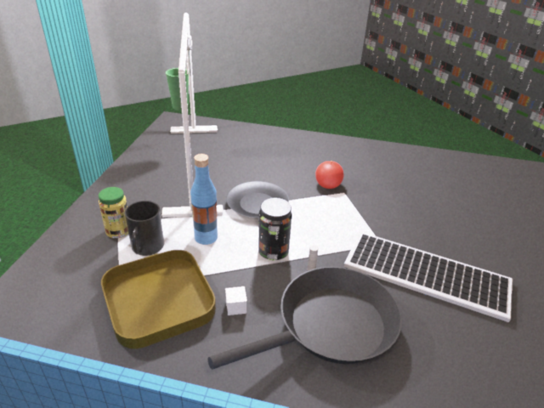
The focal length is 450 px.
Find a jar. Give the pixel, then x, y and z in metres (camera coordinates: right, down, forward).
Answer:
(274,229), at (0.006, 0.056, 1.013)

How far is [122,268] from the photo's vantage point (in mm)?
1007

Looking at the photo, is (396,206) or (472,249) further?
(396,206)

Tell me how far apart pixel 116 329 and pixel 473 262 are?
2.719ft

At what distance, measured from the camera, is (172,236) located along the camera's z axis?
44.55 inches

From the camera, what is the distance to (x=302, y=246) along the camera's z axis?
1.121m

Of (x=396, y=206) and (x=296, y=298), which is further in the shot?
(x=396, y=206)

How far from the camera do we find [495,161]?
1504mm

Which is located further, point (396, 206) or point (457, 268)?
point (396, 206)

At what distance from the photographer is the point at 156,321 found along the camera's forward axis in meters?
0.915

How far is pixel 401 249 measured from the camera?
1103mm

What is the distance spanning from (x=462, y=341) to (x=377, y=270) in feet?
0.739

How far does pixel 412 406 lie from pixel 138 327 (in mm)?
535

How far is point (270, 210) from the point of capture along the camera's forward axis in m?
1.012

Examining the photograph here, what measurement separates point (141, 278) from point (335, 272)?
0.433 metres

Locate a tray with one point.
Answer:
(157,297)

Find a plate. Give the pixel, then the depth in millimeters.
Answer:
[252,196], 1277 millimeters

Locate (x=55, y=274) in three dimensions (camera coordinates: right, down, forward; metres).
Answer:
(-0.490, 0.159, 1.016)

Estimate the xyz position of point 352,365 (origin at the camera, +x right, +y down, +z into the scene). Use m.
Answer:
(0.152, 0.306, 0.859)

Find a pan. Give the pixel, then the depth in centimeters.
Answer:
(331, 318), 94.3 centimeters

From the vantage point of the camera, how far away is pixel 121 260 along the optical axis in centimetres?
105.6
